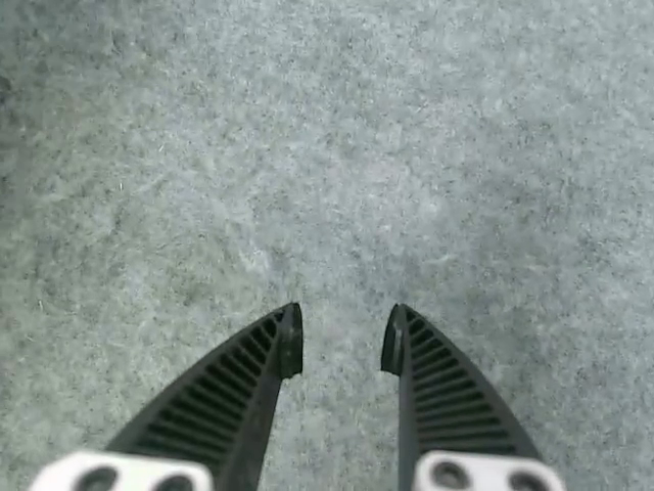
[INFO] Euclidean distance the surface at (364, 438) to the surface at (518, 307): 9.9 cm
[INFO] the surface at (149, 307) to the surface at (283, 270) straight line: 6.5 cm
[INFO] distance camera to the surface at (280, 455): 21.3 cm
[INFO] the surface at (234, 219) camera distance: 23.1 cm
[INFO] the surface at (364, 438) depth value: 21.7 cm
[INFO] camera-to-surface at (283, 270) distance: 22.7 cm
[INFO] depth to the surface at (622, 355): 23.3 cm
